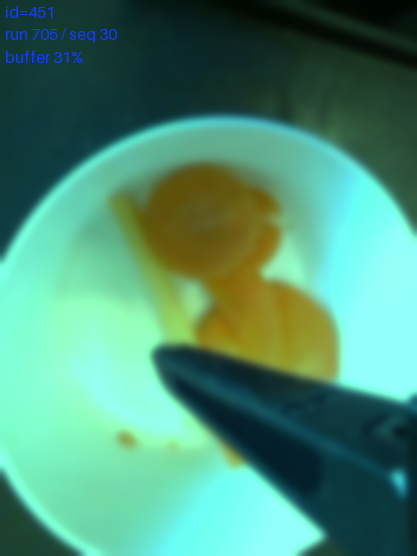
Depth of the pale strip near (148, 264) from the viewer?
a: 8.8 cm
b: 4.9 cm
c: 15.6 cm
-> c
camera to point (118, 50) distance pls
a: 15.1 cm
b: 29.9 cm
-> a
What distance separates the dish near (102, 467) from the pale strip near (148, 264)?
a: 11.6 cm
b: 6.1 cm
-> b
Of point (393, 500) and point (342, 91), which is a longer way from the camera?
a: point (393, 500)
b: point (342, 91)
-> b
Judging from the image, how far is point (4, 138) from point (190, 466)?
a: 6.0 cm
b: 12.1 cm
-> b
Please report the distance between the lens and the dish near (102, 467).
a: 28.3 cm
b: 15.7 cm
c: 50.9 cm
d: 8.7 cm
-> b
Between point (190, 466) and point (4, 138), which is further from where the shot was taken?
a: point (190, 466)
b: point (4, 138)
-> a
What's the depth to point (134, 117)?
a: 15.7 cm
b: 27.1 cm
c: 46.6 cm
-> a
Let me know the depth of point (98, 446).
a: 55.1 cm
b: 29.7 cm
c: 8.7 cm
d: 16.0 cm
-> d
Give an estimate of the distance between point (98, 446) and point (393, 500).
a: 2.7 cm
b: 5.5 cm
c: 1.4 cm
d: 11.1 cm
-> d
